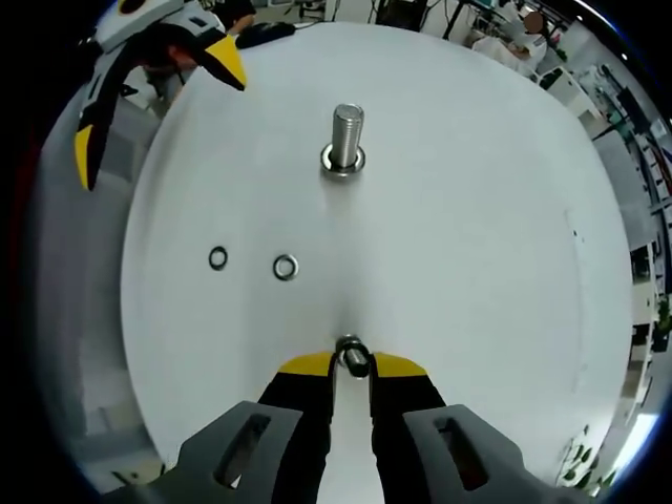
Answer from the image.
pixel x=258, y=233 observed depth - 6 in
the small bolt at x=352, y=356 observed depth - 5 in
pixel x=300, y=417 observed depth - 2 in
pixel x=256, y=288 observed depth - 6 in
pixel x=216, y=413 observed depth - 5 in
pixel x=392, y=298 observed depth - 6 in
